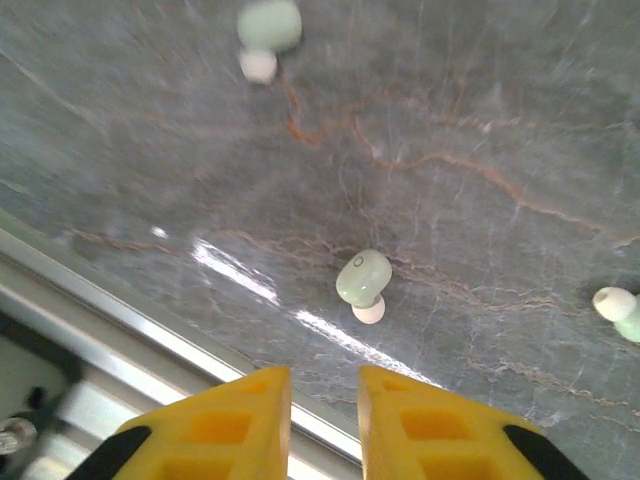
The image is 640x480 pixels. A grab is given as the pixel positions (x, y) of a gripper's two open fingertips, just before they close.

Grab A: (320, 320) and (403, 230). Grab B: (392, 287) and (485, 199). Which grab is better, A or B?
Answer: A

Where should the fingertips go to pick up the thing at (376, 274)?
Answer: [[309, 272], [414, 290]]

